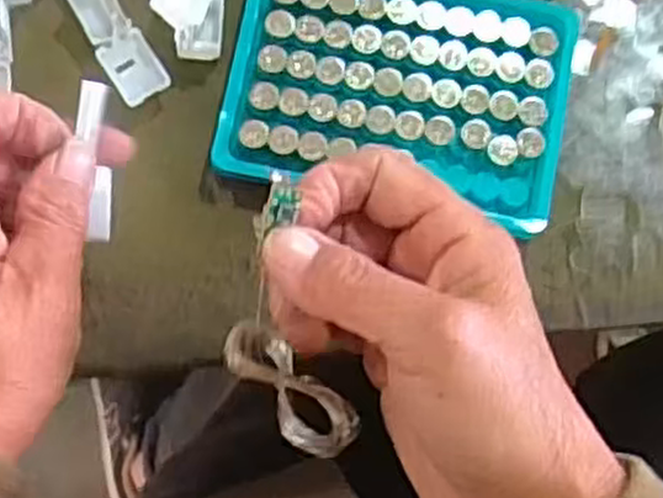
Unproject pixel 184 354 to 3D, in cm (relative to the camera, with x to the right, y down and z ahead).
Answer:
(-5.6, 4.0, 33.4)

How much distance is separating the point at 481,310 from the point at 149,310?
0.461 ft

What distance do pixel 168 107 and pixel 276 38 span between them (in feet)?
0.167

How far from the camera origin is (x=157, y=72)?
1.136 feet

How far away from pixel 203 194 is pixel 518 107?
0.126 m

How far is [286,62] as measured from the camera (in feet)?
1.127

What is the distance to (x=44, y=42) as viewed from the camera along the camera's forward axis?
0.353m

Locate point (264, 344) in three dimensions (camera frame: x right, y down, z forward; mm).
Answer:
(-23, 32, 296)

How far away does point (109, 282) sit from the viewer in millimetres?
336

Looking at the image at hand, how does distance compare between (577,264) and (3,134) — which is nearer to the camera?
(3,134)

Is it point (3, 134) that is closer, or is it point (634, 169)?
point (3, 134)

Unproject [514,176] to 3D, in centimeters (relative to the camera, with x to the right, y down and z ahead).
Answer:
(7.0, -2.8, 34.6)

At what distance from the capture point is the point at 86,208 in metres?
0.292

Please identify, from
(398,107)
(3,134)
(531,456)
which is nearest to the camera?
(531,456)

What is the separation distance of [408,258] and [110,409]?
1.946 ft

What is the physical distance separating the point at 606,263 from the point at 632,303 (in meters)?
0.019

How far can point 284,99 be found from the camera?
0.341 m

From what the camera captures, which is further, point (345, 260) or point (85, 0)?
point (85, 0)

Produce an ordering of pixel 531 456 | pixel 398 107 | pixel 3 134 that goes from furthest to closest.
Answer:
1. pixel 398 107
2. pixel 3 134
3. pixel 531 456

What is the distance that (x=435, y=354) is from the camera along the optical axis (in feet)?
0.788

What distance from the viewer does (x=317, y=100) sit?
0.342m

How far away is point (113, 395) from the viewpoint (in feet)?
2.624

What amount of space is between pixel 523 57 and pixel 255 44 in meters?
0.104
